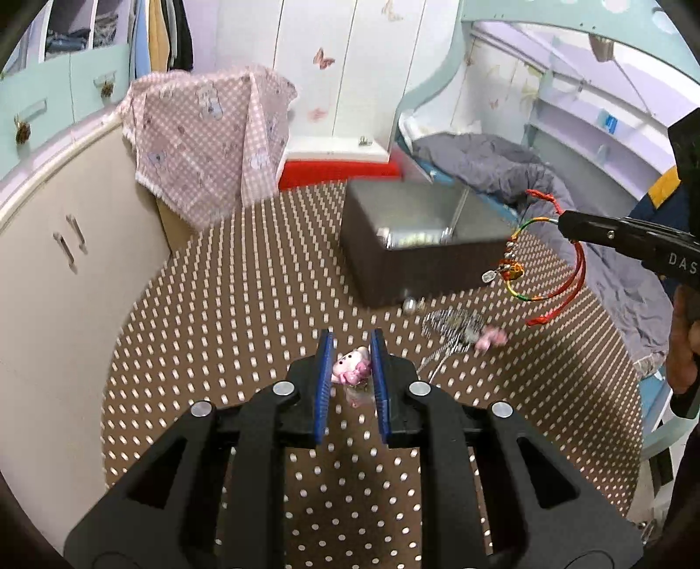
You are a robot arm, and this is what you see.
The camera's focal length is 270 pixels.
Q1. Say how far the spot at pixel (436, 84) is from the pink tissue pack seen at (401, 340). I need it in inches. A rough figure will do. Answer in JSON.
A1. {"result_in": null}

Q2. Which is closer to the camera if you compare the dotted brown tabletop seen at (228, 307) and the spot at pixel (415, 107)? Answer in JSON.
A2. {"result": "dotted brown tabletop seen at (228, 307)"}

Q3. For the spot at pixel (381, 72) and the spot at pixel (369, 295), which is farther from the camera? Answer in JSON.
A3. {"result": "spot at pixel (381, 72)"}

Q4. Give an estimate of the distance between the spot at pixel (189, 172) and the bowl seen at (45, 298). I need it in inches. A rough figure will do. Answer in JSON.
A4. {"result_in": null}

Q5. Locate a small pink charm with one point. Answer in JSON.
A5. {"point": [350, 365]}

Q6. Verify: the spot at pixel (464, 271) has smaller depth from the camera than the spot at pixel (360, 118). Answer in JSON.
A6. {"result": true}

